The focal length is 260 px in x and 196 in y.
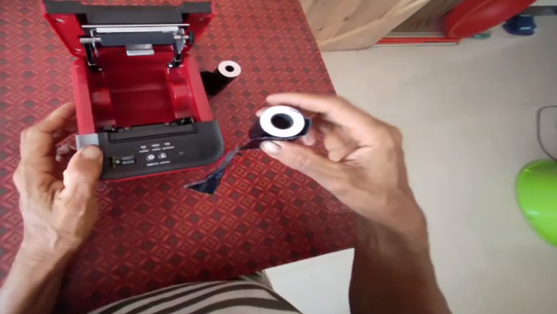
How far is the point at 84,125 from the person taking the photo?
18.5 cm

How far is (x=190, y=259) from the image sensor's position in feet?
1.00

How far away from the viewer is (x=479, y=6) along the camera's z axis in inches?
65.14

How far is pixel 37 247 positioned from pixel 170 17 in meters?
0.25

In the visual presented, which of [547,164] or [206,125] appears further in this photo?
[547,164]

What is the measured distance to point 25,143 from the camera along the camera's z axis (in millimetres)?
164

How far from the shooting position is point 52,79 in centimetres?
23.4

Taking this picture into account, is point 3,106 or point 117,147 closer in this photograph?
point 117,147

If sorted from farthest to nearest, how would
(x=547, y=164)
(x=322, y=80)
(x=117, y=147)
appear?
(x=547, y=164), (x=322, y=80), (x=117, y=147)

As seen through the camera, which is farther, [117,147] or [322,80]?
[322,80]

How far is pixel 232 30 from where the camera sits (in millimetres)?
360

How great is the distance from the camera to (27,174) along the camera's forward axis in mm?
158

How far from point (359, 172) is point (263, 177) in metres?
0.16

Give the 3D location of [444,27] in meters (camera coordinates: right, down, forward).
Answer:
(0.950, -1.024, 1.755)

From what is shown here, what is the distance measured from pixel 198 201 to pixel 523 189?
7.508ft

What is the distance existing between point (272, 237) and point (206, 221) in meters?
0.09

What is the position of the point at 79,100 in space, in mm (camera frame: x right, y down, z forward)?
(-166, -61, 182)

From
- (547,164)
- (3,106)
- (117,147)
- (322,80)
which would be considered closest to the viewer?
(117,147)

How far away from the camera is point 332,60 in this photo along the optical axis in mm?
1552

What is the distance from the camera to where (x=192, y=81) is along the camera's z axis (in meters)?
0.24

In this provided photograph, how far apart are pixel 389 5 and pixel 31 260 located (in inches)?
55.40

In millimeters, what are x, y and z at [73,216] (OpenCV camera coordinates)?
(-143, 59, 168)

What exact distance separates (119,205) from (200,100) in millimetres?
178
